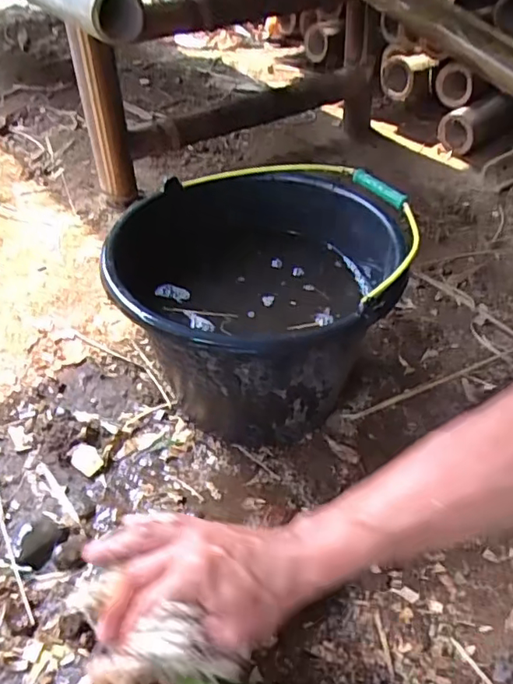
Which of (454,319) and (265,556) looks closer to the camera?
(265,556)

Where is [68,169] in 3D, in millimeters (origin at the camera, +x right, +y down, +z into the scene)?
(-336, -308, 1030)

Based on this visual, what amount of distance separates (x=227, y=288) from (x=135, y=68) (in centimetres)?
100.4

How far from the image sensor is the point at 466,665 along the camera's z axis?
0.443 m

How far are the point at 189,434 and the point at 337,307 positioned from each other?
207 millimetres

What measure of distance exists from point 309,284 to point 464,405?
22.5cm

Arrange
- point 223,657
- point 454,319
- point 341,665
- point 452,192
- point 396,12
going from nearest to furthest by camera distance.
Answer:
point 223,657, point 341,665, point 454,319, point 396,12, point 452,192

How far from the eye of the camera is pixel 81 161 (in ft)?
3.427

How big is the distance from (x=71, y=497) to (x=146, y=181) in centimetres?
62.6

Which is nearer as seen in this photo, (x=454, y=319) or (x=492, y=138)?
(x=454, y=319)

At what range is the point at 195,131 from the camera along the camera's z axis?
96.5cm

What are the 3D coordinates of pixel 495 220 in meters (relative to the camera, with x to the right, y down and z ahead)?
(0.386, -0.196, 0.930)

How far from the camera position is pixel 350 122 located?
1.105 m

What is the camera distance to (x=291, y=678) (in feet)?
1.434

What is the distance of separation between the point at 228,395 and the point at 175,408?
13.5cm

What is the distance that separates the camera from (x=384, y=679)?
437mm

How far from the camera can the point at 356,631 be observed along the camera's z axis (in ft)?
1.528

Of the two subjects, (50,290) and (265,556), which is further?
(50,290)

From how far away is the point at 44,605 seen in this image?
0.476m

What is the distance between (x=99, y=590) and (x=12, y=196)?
29.78 inches

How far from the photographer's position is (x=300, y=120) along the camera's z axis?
1.145 metres

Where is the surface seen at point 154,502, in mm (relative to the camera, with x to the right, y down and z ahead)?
(-99, 156, 549)

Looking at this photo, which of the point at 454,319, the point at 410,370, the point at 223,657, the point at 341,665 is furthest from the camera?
the point at 454,319
